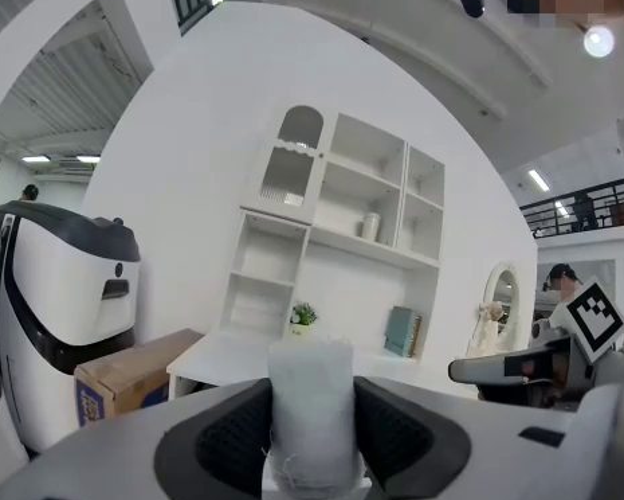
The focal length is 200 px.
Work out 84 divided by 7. 12
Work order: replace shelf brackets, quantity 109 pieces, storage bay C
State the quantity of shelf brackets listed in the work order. 109 pieces
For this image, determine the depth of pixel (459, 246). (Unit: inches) 51.7 in
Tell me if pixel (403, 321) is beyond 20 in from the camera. yep
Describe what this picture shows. A gripper holds a soft-looking white object in front of a white desk with a shelving hutch, with a cardboard box and a white and black machine to the left and another robot-like device to the right.
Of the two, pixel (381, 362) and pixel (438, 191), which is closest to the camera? pixel (381, 362)
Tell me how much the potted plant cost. I can't tell the plant's price from the photo.
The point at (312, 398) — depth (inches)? 3.3 in
